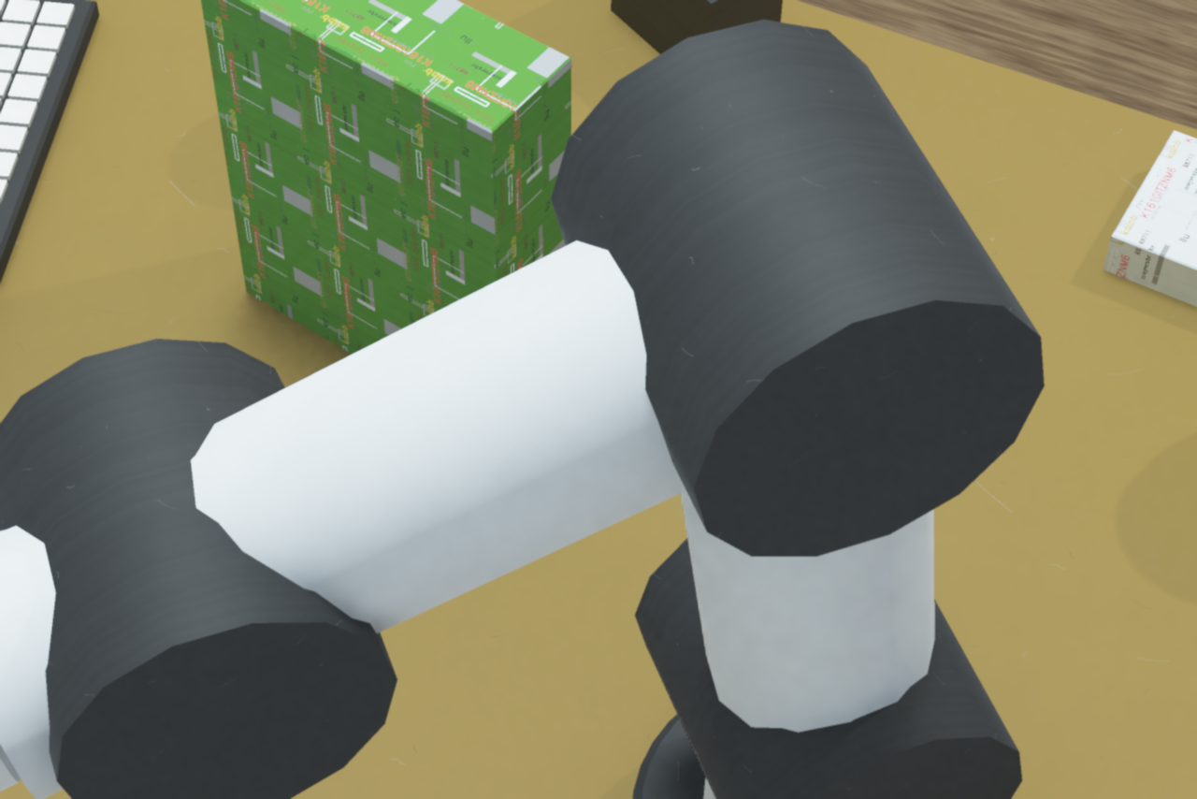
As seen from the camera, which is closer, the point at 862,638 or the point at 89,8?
the point at 862,638

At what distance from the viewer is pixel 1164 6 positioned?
1658 mm

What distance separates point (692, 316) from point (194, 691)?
19.2 cm

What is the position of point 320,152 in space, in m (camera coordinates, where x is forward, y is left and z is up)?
(1.058, 0.123, 0.109)

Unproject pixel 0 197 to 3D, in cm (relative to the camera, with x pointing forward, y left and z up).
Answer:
(120.1, 30.0, 10.1)

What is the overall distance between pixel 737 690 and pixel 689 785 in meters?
0.147

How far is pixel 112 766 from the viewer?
2.386 feet

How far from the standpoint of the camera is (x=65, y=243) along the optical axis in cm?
120.4

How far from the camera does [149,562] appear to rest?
710mm

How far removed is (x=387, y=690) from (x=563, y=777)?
27.7 centimetres

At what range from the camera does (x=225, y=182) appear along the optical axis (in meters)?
1.232

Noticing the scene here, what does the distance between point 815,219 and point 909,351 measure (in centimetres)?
4.4

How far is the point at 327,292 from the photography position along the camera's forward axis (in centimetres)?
113.5

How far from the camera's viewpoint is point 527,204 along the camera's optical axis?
102.9 cm

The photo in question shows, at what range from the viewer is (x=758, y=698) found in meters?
0.829

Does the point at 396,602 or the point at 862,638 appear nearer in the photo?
the point at 396,602

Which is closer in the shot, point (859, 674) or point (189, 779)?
point (189, 779)
